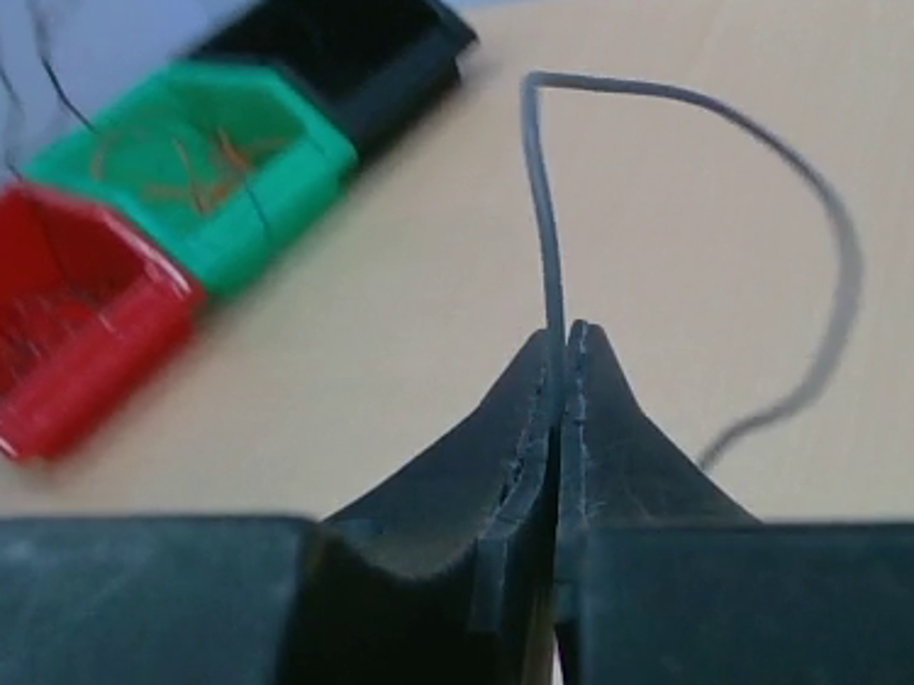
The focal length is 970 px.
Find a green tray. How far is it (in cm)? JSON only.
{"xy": [220, 162], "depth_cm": 65.5}
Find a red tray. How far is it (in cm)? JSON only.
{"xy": [42, 308], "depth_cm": 59.6}
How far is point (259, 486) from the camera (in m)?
0.422
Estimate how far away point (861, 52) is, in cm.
51.7
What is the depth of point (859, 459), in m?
0.329
